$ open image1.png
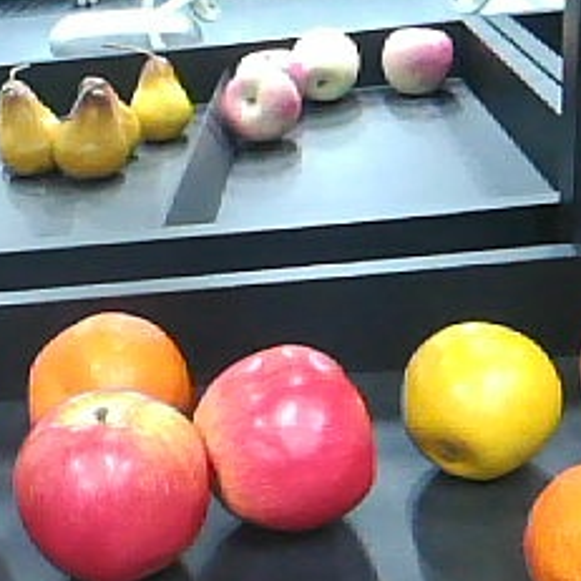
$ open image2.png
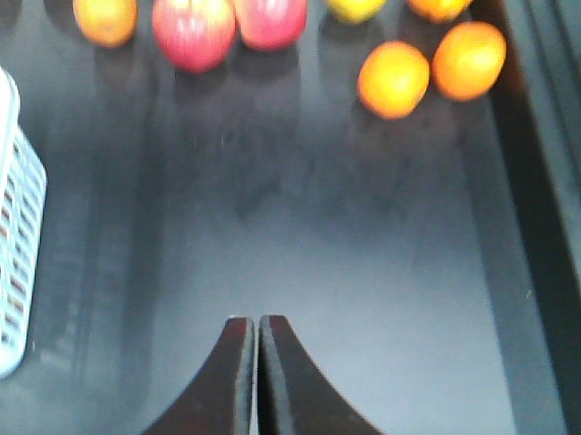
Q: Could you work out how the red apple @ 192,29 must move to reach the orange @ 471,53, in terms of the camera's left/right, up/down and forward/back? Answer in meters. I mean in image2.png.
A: 0.295 metres right, then 0.031 metres down, then 0.014 metres back
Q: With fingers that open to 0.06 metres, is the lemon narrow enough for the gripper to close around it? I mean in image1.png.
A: no
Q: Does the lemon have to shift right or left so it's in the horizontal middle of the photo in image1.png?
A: left
